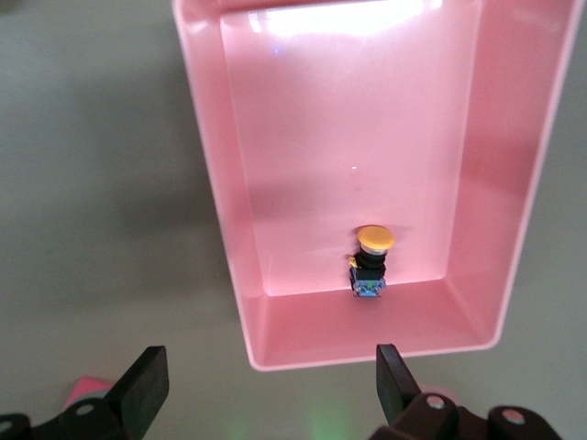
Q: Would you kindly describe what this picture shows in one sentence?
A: A small toy figure with a yellow top sits inside a pink plastic tray on a grey surface, with the black fingers of a gripper at the bottom of the view.
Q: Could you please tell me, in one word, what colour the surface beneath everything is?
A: Grey
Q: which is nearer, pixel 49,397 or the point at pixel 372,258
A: The point at pixel 372,258 is the nearer one.
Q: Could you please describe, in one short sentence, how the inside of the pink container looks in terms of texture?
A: It looks smooth and glossy, with bright light reflecting off it.
